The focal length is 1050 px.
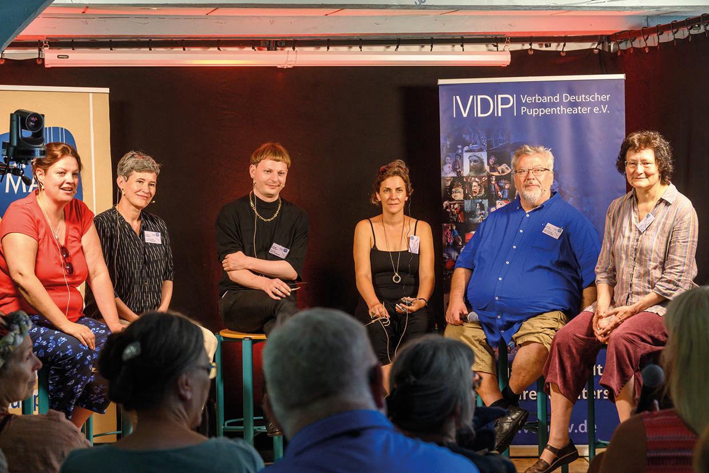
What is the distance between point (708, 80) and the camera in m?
5.97

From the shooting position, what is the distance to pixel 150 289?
557 cm

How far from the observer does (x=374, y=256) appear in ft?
19.4

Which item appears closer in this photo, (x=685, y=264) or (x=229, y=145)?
(x=685, y=264)

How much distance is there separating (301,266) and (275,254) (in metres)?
0.16

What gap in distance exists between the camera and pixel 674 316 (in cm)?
211

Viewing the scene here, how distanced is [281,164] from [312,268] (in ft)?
3.64

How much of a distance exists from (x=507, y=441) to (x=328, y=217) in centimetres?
274

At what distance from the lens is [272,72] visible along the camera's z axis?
270 inches

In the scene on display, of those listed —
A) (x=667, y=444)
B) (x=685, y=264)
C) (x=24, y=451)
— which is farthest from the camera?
(x=685, y=264)

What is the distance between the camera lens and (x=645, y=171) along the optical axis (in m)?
4.97

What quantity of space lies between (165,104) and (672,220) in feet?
11.0

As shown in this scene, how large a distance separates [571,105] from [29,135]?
3092 mm

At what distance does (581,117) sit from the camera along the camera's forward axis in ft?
19.3

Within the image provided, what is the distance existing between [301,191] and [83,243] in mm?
2067

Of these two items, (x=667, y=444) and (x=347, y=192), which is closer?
(x=667, y=444)

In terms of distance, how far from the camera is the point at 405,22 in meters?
6.52

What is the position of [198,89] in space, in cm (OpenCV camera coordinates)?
(-100, -94, 678)

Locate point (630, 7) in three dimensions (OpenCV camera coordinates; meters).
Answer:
(1.58, -1.32, 5.95)

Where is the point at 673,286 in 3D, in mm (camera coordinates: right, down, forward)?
(1470, 230, 4774)

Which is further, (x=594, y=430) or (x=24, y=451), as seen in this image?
(x=594, y=430)

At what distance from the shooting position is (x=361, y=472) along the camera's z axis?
1518mm

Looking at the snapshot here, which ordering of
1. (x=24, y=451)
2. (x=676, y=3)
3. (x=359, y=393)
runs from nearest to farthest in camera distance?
(x=359, y=393)
(x=24, y=451)
(x=676, y=3)
